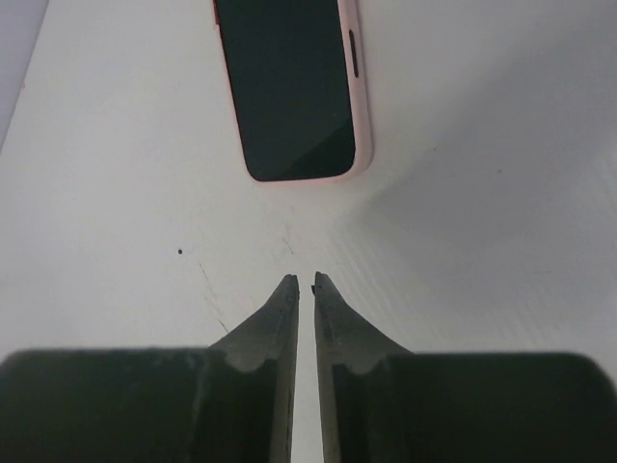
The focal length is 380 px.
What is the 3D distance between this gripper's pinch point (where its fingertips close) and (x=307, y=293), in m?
0.076

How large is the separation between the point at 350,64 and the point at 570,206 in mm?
102

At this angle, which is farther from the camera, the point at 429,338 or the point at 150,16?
the point at 150,16

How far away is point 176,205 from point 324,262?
127 millimetres

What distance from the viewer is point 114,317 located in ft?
1.276

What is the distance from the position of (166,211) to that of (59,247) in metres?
0.222

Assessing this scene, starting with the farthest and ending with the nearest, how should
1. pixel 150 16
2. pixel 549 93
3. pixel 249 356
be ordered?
pixel 150 16 > pixel 549 93 > pixel 249 356

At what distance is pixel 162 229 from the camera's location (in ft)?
0.953

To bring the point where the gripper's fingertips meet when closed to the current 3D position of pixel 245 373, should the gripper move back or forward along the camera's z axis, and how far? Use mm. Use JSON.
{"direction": "back", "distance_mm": 108}

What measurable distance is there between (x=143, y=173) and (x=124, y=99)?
0.174 feet

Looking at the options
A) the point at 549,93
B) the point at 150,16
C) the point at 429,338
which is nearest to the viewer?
the point at 549,93

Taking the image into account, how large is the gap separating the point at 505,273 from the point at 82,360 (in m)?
0.160

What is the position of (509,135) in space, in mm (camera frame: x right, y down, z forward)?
(76, -38, 141)

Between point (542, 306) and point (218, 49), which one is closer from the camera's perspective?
point (542, 306)

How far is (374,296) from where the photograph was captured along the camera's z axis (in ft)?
0.646

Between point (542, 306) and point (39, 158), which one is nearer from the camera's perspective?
point (542, 306)

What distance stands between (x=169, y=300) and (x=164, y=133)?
0.139 metres

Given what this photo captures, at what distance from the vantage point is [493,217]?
0.502 feet

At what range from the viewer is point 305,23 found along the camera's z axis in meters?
0.163

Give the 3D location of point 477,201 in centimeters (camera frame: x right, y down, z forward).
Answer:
(6.9, -1.5, 15.4)

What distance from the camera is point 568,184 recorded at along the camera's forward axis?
13.5cm

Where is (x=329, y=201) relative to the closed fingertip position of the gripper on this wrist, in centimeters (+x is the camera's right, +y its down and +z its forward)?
(1.1, -3.6, 4.6)

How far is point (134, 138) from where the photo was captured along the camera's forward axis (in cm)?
27.7

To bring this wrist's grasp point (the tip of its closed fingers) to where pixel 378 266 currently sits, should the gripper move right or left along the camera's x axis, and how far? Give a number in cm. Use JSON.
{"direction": "right", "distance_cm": 3.6}

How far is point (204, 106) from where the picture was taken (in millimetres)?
226

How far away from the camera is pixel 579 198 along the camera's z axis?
0.441ft

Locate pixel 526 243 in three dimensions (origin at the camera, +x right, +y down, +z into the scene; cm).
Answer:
(8.6, 0.3, 14.9)
